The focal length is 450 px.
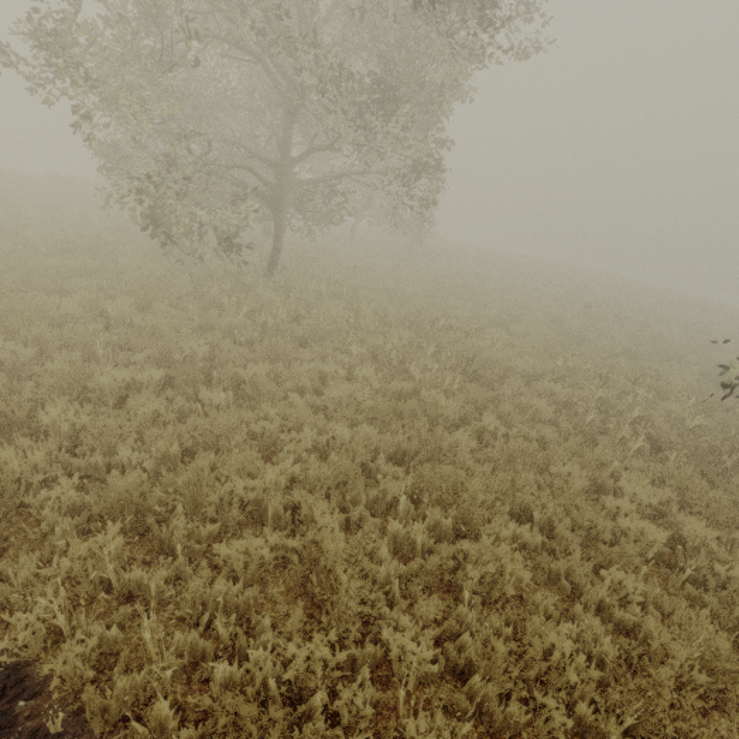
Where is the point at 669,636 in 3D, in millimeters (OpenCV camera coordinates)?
(2583, 2300, 3935)

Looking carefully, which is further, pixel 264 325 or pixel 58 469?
pixel 264 325

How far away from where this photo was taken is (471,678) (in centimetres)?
360

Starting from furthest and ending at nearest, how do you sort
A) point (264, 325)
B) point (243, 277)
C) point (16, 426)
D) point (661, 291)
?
1. point (661, 291)
2. point (243, 277)
3. point (264, 325)
4. point (16, 426)

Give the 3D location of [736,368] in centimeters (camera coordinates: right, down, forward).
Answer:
(659, -3, 808)

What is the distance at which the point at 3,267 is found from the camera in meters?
9.83

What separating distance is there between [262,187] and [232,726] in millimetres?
17407

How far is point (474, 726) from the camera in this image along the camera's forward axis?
3.53 m

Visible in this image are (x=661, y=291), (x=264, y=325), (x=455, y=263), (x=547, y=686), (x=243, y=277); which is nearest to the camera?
(x=547, y=686)

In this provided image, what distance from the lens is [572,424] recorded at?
337 inches

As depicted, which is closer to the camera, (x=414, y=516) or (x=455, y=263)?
(x=414, y=516)

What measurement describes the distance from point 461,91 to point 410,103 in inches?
209

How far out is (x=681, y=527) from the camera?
605 centimetres

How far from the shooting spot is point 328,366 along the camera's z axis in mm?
8309

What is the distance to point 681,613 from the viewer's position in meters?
4.58

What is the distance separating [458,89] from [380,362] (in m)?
11.0

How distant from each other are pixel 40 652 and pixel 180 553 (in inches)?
43.4

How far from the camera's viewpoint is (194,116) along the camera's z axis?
13710 mm

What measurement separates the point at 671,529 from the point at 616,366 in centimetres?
673

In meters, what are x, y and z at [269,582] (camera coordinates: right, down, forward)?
(-0.94, 1.99, 4.27)

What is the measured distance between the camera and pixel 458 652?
3.98 meters

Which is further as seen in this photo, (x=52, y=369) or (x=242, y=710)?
(x=52, y=369)
